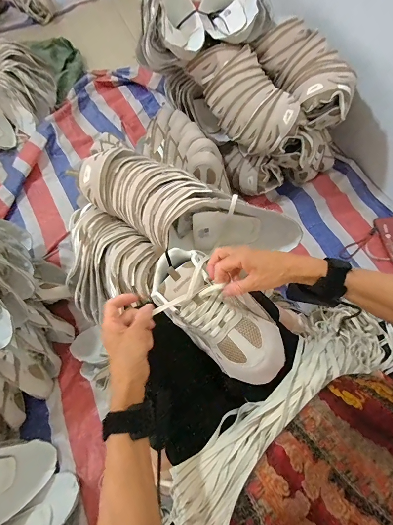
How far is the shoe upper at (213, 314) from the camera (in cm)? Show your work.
Endpoints: (160, 257), (277, 374)
True span ≈ 26.1 cm
Span in pixels = √((277 − 160)² + (374 − 257)²) = 165 px
Focal length ≈ 280 px
Distance = focal length × true span ÷ span in pixels = 280 × 26.1 ÷ 165 = 44.3 cm
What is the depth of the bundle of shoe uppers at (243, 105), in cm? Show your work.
Endpoints: (204, 50), (283, 141)
True span ≈ 33.3 cm
Span in pixels = √((283 − 204)² + (141 − 50)²) = 121 px
Distance = focal length × true span ÷ span in pixels = 280 × 33.3 ÷ 121 = 77.1 cm
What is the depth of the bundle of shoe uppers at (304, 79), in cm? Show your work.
Endpoints: (271, 28), (345, 118)
True span ≈ 32.4 cm
Span in pixels = √((345 − 271)² + (118 − 28)²) = 117 px
Distance = focal length × true span ÷ span in pixels = 280 × 32.4 ÷ 117 = 77.5 cm
